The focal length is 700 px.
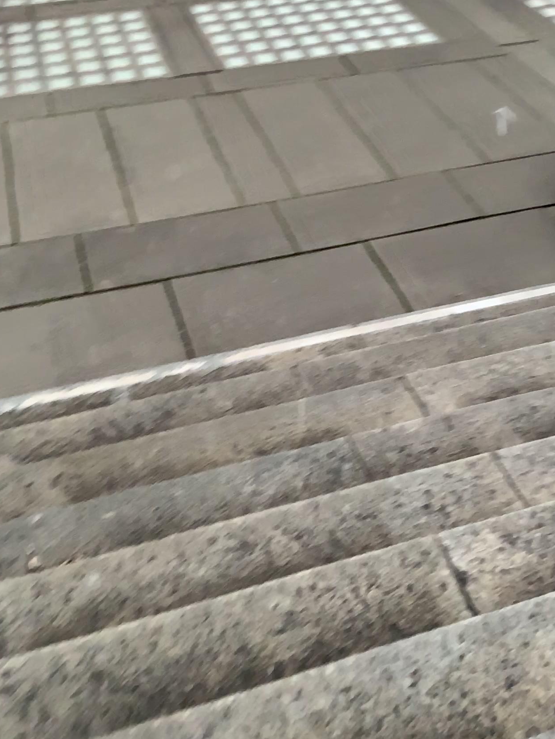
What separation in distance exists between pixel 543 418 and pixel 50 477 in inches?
77.1

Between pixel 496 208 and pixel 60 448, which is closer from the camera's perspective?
pixel 60 448

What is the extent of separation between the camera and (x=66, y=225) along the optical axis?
465 cm

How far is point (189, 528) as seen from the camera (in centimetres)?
235

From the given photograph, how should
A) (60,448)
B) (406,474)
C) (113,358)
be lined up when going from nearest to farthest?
1. (406,474)
2. (60,448)
3. (113,358)

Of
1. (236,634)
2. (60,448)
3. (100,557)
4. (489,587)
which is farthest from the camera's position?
(60,448)

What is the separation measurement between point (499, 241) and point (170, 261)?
215cm

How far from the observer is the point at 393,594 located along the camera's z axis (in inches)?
77.2

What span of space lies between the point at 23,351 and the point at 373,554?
2.51m

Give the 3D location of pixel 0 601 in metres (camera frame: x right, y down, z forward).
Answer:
(-0.82, 0.69, 2.13)

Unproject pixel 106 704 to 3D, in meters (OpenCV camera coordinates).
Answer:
(-0.42, 0.82, 1.77)

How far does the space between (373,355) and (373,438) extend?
78 cm

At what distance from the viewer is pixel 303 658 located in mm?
1879

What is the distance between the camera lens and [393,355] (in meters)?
3.45

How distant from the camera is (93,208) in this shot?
4768 mm

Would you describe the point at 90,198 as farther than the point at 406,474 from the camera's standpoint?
Yes

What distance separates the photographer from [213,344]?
152 inches

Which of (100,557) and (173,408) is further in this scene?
(173,408)

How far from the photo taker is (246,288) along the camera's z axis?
13.9 feet

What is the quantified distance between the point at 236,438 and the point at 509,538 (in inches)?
47.2

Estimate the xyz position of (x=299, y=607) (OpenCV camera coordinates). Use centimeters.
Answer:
(6, 64, 193)

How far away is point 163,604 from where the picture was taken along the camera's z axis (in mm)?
2076

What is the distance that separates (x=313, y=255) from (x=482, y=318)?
1.21 metres
